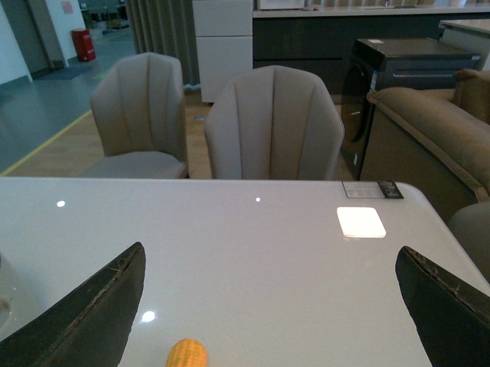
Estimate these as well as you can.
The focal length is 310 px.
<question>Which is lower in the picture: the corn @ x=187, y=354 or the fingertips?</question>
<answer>The corn @ x=187, y=354 is lower in the picture.</answer>
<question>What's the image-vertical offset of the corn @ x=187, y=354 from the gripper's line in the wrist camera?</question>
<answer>Nudge it 295 millimetres down.</answer>
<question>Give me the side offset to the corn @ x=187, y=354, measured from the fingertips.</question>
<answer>My estimate is 79 millimetres left.</answer>
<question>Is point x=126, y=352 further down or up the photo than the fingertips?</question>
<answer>In the photo, point x=126, y=352 appears further down.</answer>
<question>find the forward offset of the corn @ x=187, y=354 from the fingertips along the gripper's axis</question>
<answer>About 143 millimetres.</answer>
